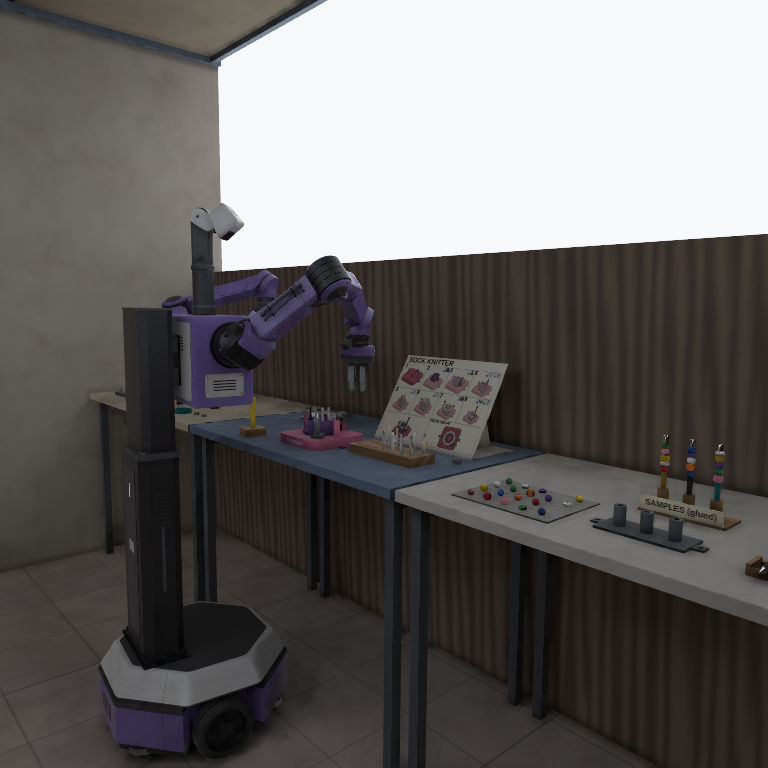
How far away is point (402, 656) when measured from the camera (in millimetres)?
2314

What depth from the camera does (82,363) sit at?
123.85 inches

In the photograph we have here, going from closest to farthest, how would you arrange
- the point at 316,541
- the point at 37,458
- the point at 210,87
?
the point at 316,541 → the point at 37,458 → the point at 210,87

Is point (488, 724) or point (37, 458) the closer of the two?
point (488, 724)

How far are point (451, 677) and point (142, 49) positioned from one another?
3.127 meters

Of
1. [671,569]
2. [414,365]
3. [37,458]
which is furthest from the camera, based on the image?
[37,458]

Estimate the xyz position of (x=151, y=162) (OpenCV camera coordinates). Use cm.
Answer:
(-116.1, -110.6, 327.3)

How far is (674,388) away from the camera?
1.663 m

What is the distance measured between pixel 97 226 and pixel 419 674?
2.576 metres

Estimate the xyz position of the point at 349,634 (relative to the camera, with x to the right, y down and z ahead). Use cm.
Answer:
(-13.0, 94.2, 246.5)

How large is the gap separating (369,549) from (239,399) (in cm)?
110.2

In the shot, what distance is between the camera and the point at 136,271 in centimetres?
327.5

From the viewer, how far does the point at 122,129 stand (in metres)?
3.166

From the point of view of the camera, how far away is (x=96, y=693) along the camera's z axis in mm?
2077

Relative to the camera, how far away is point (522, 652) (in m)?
2.028

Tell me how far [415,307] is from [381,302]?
7.27 inches

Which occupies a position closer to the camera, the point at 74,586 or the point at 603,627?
the point at 603,627

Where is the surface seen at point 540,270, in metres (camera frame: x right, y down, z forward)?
(0.462, -0.335, 1.937)

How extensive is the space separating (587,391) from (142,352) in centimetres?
121.5

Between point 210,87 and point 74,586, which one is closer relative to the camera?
point 74,586

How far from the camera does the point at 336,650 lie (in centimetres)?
235.0

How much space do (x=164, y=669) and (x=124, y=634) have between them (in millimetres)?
247

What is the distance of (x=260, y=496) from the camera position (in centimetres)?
325.0
